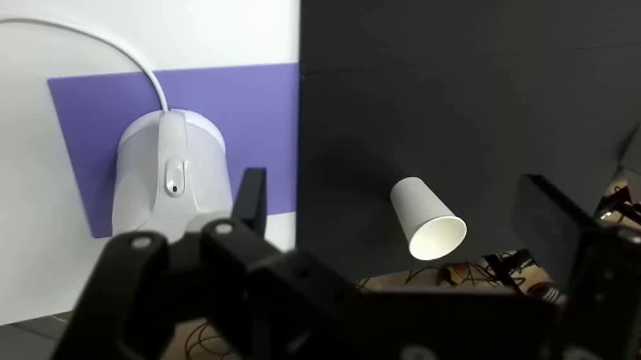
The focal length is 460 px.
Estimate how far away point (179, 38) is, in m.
0.531
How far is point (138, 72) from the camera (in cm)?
54.0
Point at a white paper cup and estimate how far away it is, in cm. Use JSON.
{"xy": [422, 209], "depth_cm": 67.3}
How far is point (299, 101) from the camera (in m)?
0.619
